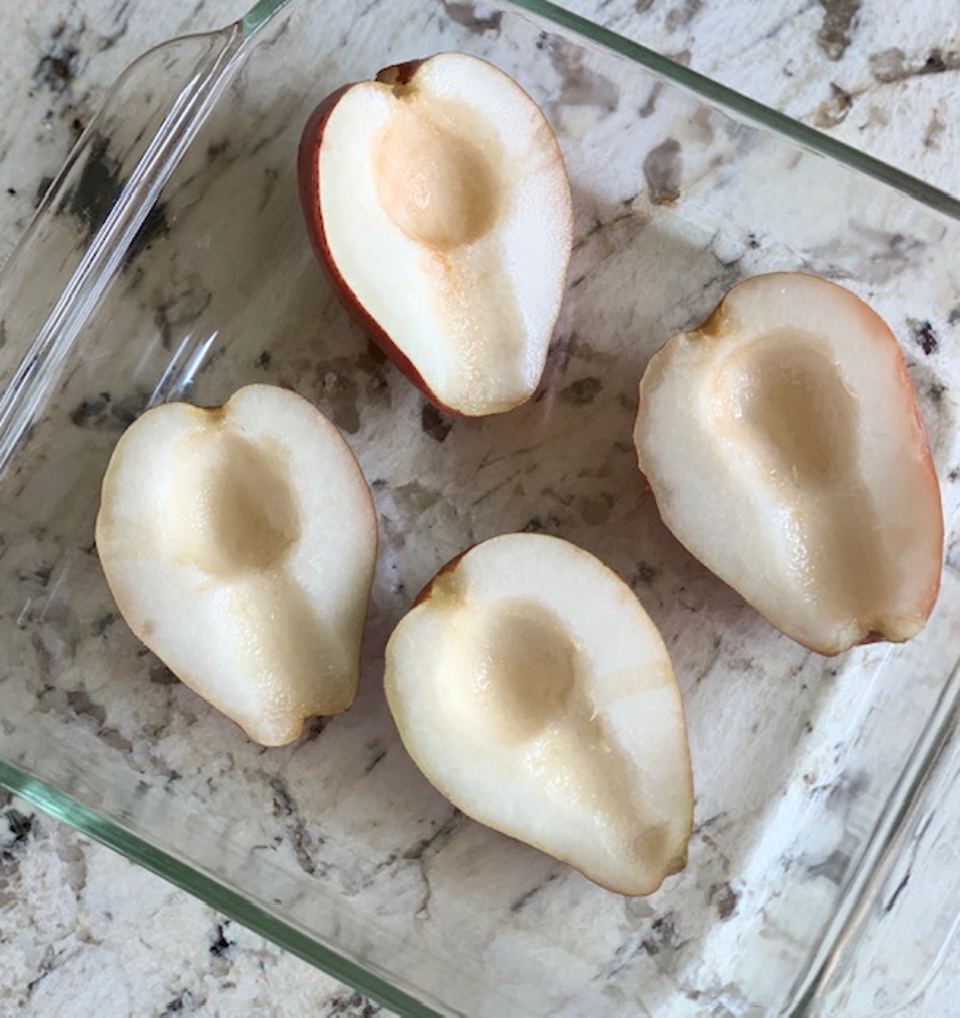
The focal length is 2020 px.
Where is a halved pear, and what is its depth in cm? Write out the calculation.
Location: (796, 462)
Opposite edges: (726, 296), (876, 637)
Span in pixels = √((876 − 726)² + (637 − 296)²) = 373 px
Physical span ≈ 8.3 cm
Distance = focal length × physical span / span in pixels = 2020 × 8.3 / 373 = 44.9 cm
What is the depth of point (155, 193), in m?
0.477
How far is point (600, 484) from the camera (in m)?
0.471
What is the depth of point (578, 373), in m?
0.473
